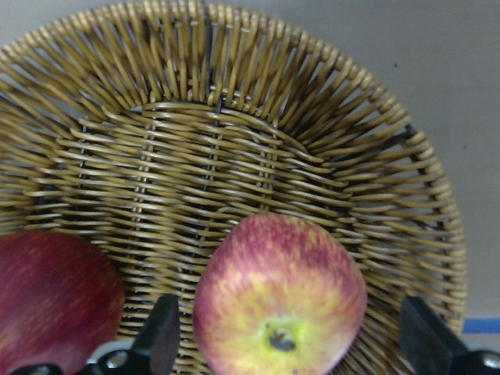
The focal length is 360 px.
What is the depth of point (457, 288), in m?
0.155
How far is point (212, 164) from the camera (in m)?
0.179
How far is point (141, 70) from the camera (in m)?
0.158
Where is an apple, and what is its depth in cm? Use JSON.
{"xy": [280, 306], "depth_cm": 12.4}
